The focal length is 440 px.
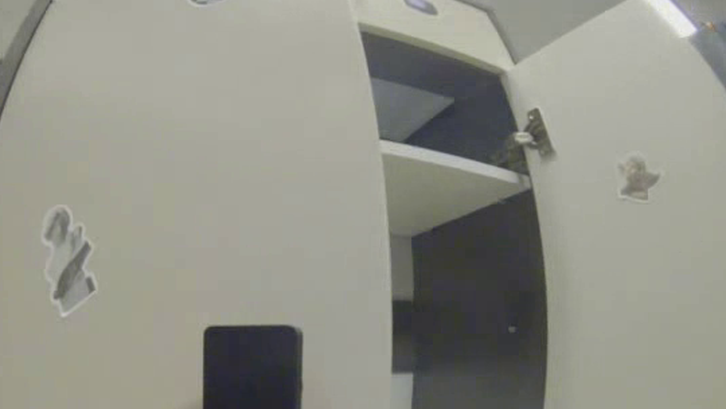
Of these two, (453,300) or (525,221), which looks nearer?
(525,221)

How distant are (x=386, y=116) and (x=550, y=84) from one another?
296mm

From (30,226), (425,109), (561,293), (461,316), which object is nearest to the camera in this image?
(30,226)

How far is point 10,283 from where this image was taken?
199mm

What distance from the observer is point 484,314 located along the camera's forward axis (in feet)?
1.74

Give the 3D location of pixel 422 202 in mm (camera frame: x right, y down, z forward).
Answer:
(79, -5, 562)

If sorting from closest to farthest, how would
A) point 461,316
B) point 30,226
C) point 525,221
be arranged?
point 30,226 → point 525,221 → point 461,316

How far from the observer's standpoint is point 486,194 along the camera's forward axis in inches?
20.87

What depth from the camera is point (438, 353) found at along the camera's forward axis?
593 mm

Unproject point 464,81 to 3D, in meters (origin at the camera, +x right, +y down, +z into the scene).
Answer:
(0.150, -0.199, 0.576)

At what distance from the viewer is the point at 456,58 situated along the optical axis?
1.726 ft

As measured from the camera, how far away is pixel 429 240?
0.67m

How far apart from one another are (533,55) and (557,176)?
0.598 feet

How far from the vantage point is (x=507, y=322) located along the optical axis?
49.1cm

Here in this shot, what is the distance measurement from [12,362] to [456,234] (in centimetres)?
55.9

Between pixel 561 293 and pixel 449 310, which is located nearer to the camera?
pixel 561 293

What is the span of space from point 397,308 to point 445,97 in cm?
37.7

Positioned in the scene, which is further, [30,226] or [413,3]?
[413,3]

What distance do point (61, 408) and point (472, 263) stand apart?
517mm

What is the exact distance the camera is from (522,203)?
509 mm

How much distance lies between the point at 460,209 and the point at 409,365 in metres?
0.29

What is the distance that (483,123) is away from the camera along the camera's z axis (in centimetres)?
58.5

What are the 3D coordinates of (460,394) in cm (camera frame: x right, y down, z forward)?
(14.9, 28.0, 52.9)
